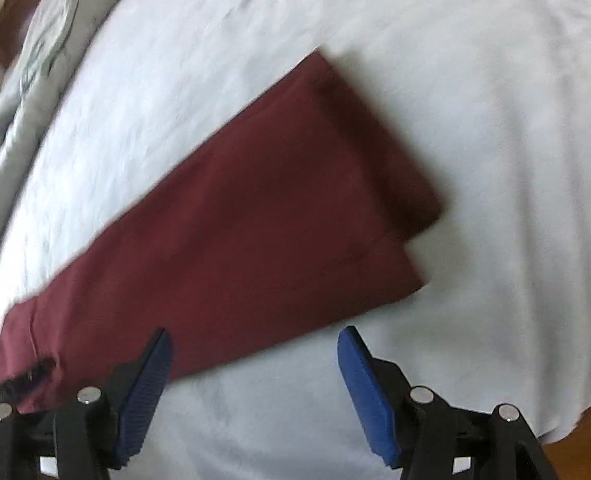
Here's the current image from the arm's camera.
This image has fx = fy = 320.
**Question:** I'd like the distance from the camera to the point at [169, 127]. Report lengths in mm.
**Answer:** I'd estimate 284 millimeters.

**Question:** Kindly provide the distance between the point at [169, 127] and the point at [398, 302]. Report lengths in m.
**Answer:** Best guess: 0.26 meters.

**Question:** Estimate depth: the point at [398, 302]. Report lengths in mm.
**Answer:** It's 141 millimeters away.

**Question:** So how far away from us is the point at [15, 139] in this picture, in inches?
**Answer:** I'd estimate 27 inches.

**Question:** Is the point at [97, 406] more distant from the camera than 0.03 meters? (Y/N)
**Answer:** Y

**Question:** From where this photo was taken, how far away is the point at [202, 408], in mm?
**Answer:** Its depth is about 179 millimeters.

